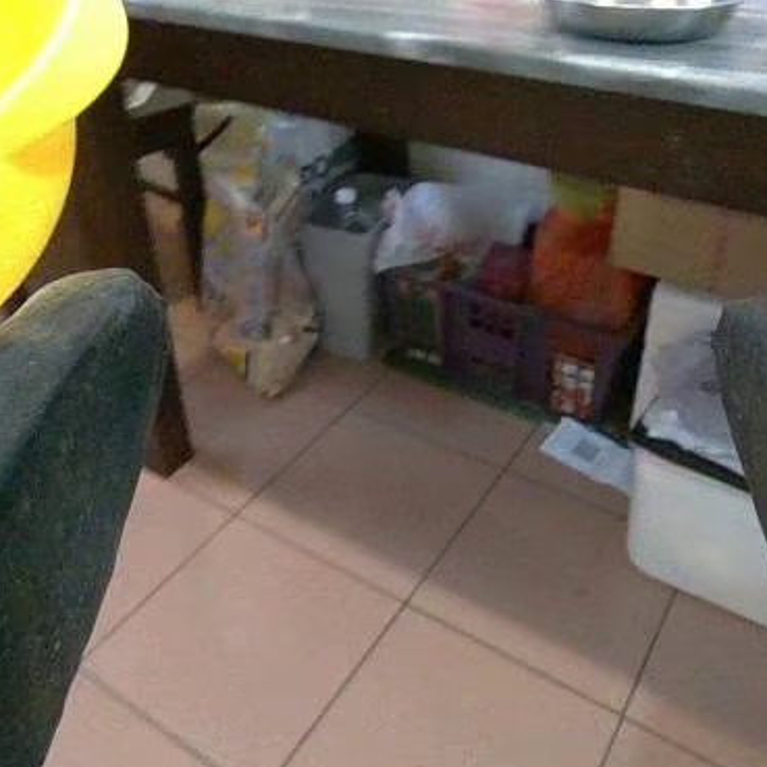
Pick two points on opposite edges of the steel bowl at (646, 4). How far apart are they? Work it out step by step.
True span ≈ 13.4 cm
Endpoints: (547, 4), (738, 4)
Span in pixels = 738 - 547 = 191 px
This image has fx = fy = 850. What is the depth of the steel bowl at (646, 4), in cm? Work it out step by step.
Depth = focal length · true span / span in pixels = 850 · 13.4 / 191 = 59.6 cm
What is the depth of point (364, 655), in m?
1.003
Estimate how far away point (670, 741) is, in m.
0.913
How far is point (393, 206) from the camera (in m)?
1.354
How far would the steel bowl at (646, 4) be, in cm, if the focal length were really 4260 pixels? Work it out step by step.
Depth = focal length · true span / span in pixels = 4260 · 13.4 / 191 = 298.9 cm
